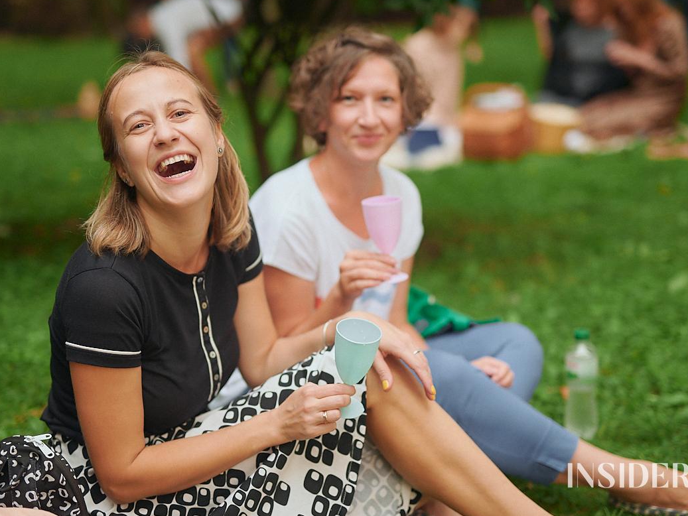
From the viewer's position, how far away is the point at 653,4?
315 inches

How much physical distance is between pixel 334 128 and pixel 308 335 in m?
0.80

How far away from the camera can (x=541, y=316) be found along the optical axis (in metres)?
4.39

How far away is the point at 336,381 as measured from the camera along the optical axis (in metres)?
2.20

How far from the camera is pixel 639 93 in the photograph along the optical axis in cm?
825

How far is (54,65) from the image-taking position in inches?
597

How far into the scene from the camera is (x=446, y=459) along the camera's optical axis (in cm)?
233

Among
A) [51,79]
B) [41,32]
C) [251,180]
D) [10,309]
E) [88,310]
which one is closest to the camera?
[88,310]

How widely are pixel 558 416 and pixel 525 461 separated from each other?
94cm

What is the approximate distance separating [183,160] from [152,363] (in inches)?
20.5

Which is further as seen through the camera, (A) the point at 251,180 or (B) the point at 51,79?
(B) the point at 51,79

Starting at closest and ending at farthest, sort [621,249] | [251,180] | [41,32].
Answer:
[621,249] < [251,180] < [41,32]

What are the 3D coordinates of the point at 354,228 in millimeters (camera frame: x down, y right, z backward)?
(-102, 37, -2982)

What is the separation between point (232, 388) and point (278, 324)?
0.83 feet

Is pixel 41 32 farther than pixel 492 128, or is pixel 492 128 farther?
pixel 41 32

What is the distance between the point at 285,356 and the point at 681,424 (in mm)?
1686

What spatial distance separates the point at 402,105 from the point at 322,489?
1.43 meters

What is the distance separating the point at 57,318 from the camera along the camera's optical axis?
2.10 meters

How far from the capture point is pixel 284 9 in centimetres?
495

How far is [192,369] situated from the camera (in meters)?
2.29

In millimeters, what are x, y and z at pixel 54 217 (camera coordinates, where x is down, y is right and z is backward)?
(-294, -2091, -6246)

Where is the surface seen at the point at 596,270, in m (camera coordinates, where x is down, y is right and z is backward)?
(0.07, 1.47, -4.99)

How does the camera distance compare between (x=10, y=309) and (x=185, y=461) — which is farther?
(x=10, y=309)
